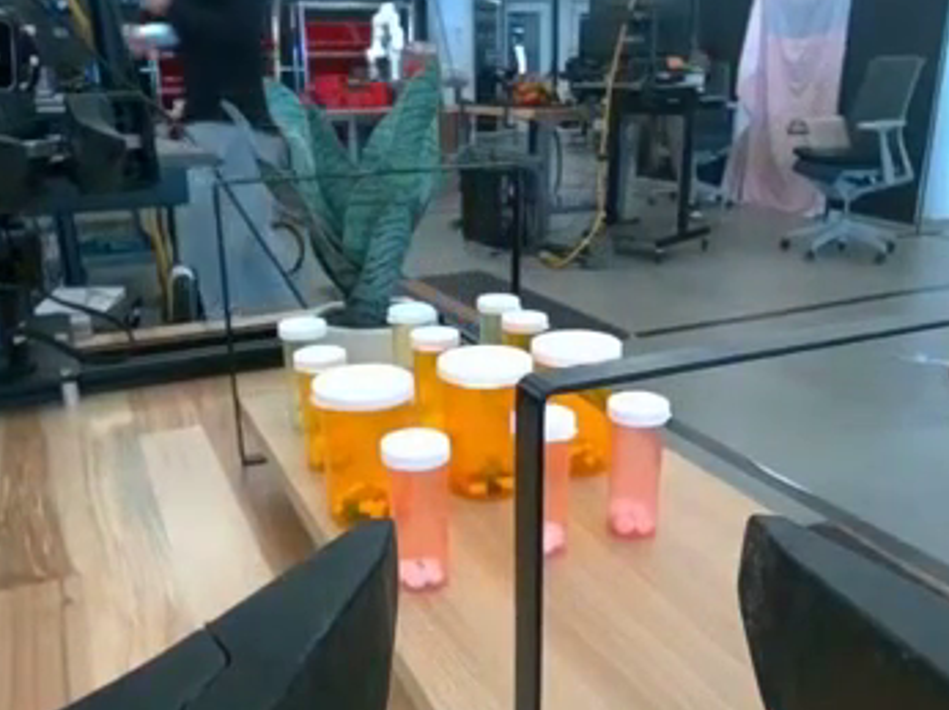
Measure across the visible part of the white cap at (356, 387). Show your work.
Real size ≈ 4.4 cm
Endpoints: (314, 387), (412, 387)
Size in the image = 412 − 314 = 98 px
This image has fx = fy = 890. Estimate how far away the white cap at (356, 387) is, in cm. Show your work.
Distance from the camera = focal length × real size / size in the image = 890 × 4.4 / 98 = 40.0 cm
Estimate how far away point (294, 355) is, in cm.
48.9
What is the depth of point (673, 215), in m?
5.25
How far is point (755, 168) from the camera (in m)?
5.21
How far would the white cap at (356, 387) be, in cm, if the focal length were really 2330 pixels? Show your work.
Distance from the camera = focal length × real size / size in the image = 2330 × 4.4 / 98 = 104.6 cm
